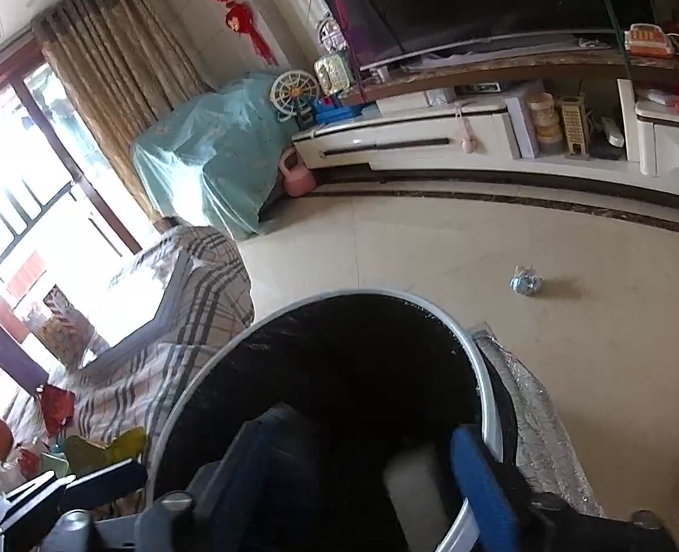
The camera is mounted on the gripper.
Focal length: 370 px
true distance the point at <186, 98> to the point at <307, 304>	110.4 in
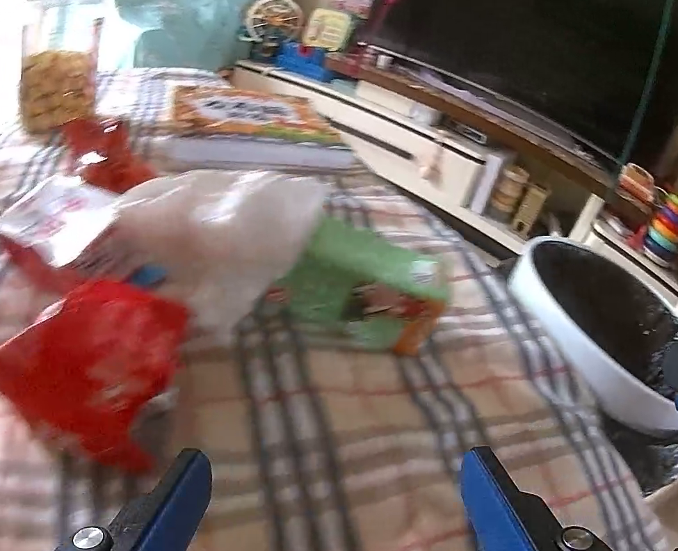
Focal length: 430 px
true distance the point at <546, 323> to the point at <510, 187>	48.8 in
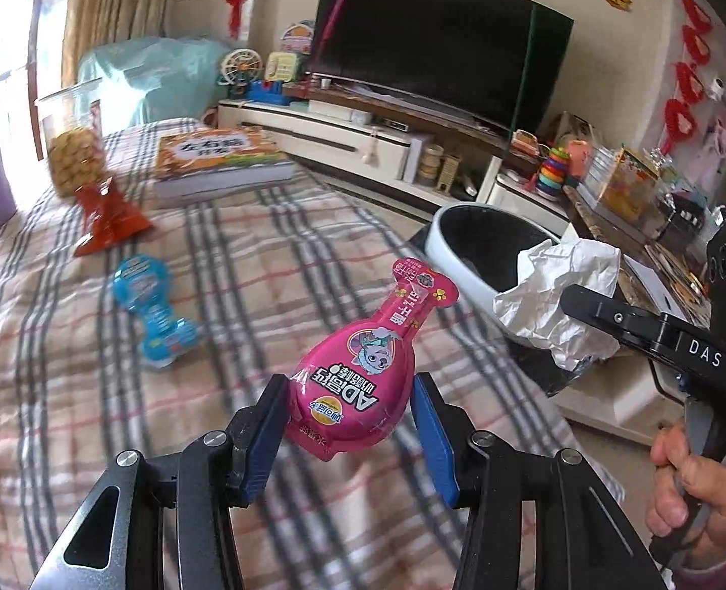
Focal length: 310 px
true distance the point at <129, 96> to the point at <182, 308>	68.8 in
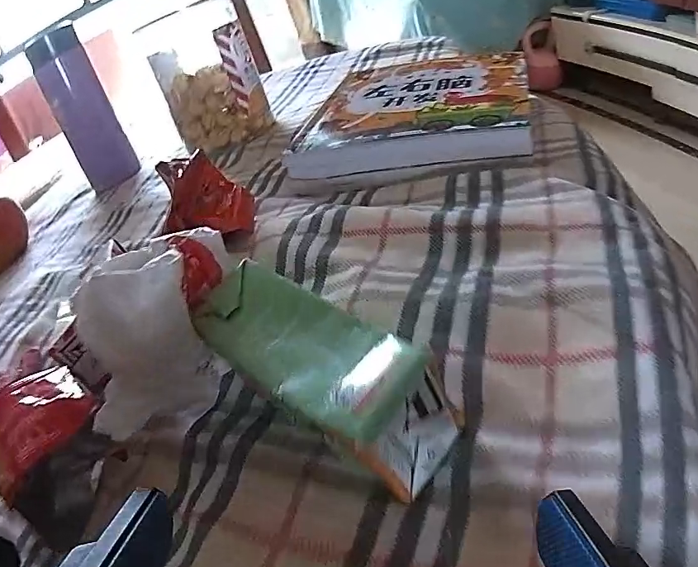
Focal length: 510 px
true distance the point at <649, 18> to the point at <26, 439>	67.3 in
